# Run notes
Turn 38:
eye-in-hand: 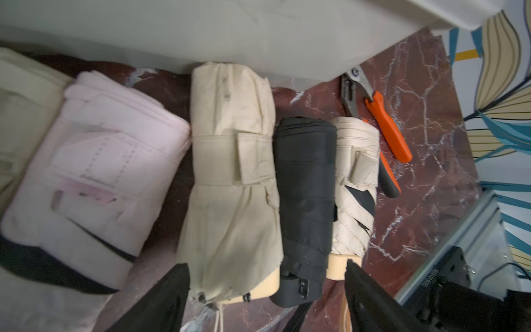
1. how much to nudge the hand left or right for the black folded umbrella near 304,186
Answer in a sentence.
Laterally, the black folded umbrella near 304,186 lies away from the gripper tips by 34 mm right.
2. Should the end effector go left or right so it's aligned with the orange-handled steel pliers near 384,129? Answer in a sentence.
To bring the tool in line with the orange-handled steel pliers near 384,129, nudge it right.
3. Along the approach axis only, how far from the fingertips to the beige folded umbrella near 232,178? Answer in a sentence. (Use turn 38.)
The gripper's remaining advance to be level with the beige folded umbrella near 232,178 is 44 mm.
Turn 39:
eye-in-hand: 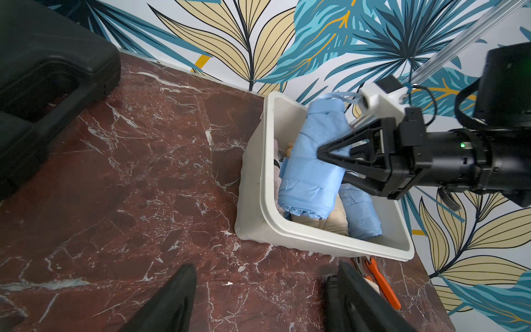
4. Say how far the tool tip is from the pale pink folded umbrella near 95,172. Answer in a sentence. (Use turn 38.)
Distance from the claw tips to the pale pink folded umbrella near 95,172 is estimated at 103 mm.
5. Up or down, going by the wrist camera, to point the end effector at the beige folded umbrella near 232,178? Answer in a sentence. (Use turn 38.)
The gripper, to aim squarely at the beige folded umbrella near 232,178, must move in the image up.
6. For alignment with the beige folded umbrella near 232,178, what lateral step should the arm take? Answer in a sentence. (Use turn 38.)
I need to move sideways to line up with the beige folded umbrella near 232,178, and the move is 21 mm left.
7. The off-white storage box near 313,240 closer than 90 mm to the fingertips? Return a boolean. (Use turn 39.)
False
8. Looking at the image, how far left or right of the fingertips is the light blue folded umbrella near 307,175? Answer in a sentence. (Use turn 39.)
Measured sideways from the fingers, the position of the light blue folded umbrella near 307,175 is 54 mm right.
